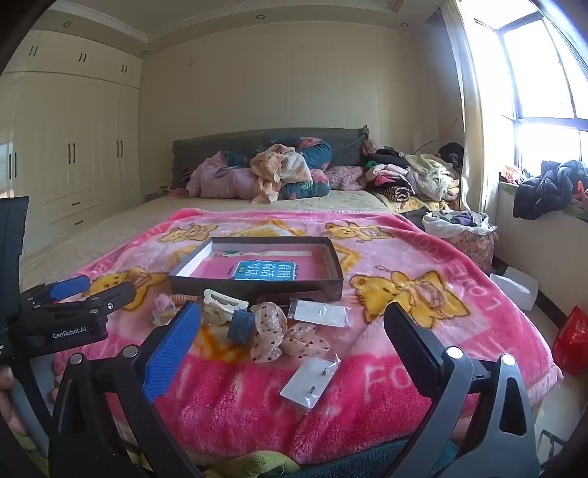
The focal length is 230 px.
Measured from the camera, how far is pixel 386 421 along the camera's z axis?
0.497 feet

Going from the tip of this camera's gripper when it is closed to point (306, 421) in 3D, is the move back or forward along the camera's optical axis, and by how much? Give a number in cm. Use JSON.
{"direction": "forward", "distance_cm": 3.6}

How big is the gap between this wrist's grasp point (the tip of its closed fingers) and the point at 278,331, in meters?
0.149

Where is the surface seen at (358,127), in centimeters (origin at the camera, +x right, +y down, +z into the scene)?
(72.6, -124.6, 218.0)

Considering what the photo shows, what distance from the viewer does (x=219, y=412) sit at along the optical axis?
0.566ft

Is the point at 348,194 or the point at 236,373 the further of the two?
the point at 348,194

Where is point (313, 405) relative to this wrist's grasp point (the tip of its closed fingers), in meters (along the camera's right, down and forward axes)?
(0.020, 0.124, 0.048)

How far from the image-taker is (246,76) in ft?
6.755

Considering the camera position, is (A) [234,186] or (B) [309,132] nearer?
(A) [234,186]

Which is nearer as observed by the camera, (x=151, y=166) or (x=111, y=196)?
(x=111, y=196)

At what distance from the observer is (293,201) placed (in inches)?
52.57

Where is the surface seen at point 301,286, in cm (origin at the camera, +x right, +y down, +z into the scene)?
(1.5, 6.9, 34.1)

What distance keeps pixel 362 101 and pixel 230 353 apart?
8.603 ft

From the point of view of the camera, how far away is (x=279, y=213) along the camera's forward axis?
93.1 cm

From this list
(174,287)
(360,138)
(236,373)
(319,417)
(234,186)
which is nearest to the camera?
(319,417)

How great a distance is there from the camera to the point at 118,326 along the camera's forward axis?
0.877 feet

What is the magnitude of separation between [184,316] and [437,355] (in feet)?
0.365

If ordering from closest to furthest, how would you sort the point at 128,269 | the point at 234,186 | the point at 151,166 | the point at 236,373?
the point at 236,373
the point at 128,269
the point at 234,186
the point at 151,166

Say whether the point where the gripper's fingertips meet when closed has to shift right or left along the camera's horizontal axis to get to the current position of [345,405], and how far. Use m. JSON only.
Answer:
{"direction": "right", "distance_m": 0.052}

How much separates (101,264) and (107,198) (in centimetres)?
230.5

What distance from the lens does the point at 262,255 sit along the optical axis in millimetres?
531

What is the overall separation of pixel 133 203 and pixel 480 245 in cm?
364.4

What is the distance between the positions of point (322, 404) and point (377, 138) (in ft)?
8.454

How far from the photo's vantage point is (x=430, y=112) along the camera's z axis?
1.980 m

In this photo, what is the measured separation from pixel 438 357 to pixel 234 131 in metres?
2.672

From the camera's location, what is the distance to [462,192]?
1409 millimetres

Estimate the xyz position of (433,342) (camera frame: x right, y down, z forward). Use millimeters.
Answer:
(56, 40, 70)
